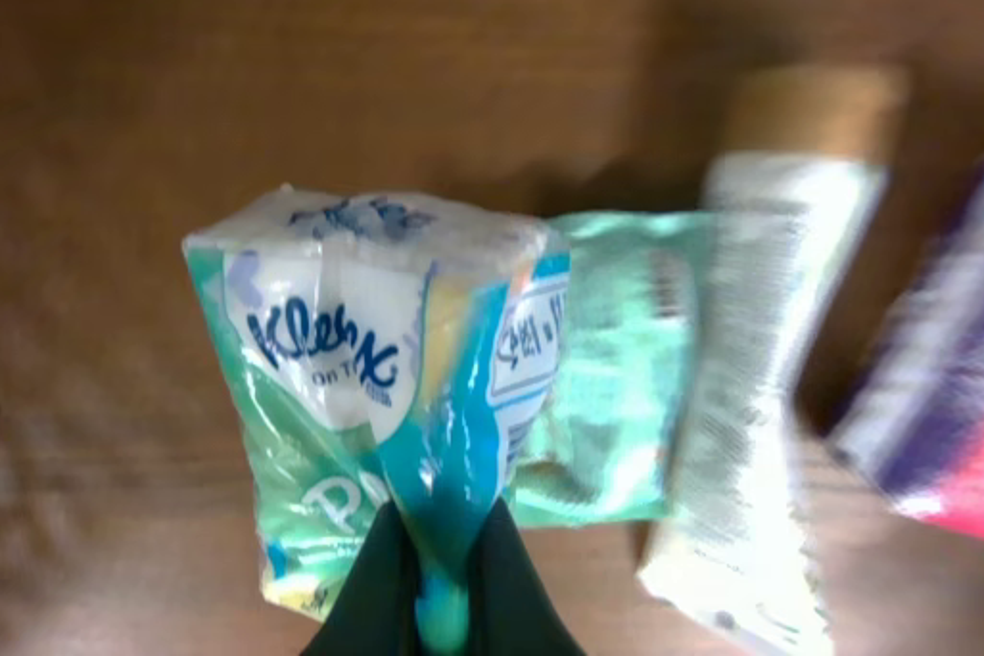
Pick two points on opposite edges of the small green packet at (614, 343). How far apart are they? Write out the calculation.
True size ≈ 11.4 cm
Edges: (585, 525), (635, 214)
Apparent size = sqrt((635 - 585)^2 + (525 - 214)^2) = 315 px
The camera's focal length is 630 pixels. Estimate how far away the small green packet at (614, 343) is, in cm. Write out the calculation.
Depth = focal length * true size / apparent size = 630 * 11.4 / 315 = 22.8 cm
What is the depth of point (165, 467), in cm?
26.1
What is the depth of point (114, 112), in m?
0.229
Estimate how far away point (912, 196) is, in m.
0.240
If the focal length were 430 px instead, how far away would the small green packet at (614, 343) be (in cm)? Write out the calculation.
Depth = focal length * true size / apparent size = 430 * 11.4 / 315 = 15.6 cm
